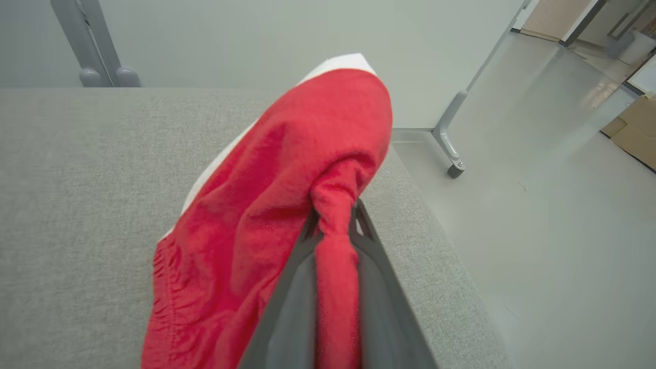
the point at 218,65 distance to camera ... 58.7 centimeters
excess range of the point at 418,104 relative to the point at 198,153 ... 60.6 centimeters
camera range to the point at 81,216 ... 18.9 centimeters
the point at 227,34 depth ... 54.5 centimeters
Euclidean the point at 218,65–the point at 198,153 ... 42.7 centimeters
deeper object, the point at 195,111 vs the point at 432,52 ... The point at 432,52
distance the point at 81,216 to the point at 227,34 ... 50.1 centimeters
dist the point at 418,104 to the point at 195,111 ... 75.7 centimeters
